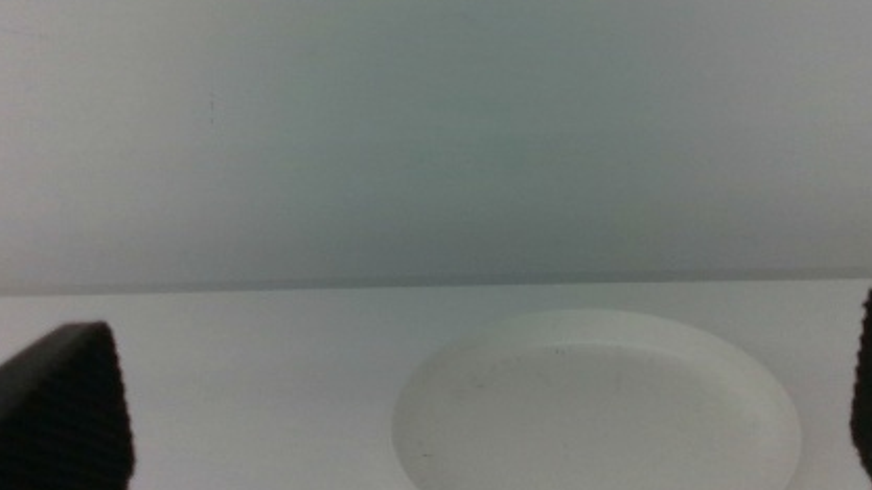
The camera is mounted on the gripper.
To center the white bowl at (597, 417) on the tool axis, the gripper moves 2.5 inches right and 8.7 inches down.
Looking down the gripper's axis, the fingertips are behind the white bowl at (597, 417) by 11.9 inches.
